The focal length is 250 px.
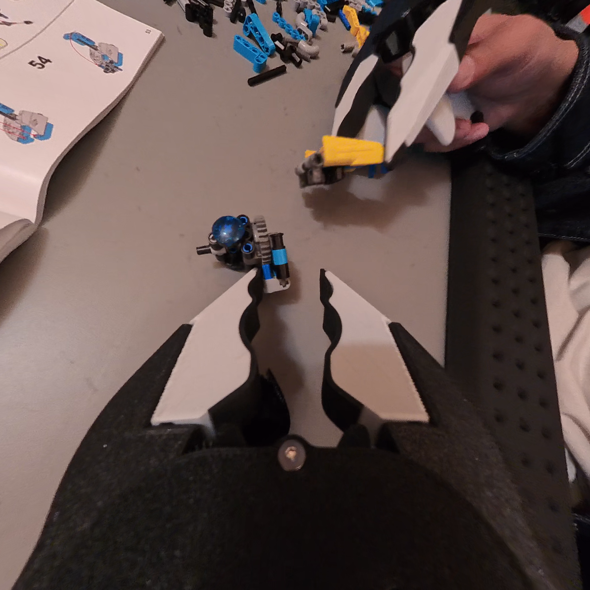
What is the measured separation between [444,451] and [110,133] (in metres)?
0.231

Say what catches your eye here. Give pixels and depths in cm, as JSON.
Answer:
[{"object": "open instruction booklet", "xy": [64, 96], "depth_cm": 14.9}, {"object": "small gear assembly", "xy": [247, 247], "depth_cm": 13.1}, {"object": "grey worktop", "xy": [159, 198], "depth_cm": 15.8}]

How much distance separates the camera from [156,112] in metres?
0.175

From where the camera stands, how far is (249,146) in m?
0.192

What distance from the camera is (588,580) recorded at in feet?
0.603

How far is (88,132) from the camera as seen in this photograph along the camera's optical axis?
0.155 m

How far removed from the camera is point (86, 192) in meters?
0.145

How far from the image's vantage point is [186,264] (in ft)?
0.498

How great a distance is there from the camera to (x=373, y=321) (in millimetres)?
94

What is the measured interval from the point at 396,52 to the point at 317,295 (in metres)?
0.188

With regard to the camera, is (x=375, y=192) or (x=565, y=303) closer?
(x=375, y=192)

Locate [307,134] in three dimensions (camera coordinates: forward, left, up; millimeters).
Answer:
(217, -11, 140)

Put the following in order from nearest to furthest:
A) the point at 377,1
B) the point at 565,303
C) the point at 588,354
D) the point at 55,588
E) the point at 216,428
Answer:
the point at 55,588
the point at 216,428
the point at 588,354
the point at 565,303
the point at 377,1

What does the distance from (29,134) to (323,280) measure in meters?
0.174

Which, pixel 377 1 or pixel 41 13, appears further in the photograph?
pixel 377 1

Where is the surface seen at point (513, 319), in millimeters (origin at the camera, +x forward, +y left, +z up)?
(201, -177, -20)

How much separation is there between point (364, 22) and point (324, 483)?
451 mm

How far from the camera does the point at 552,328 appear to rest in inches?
10.56
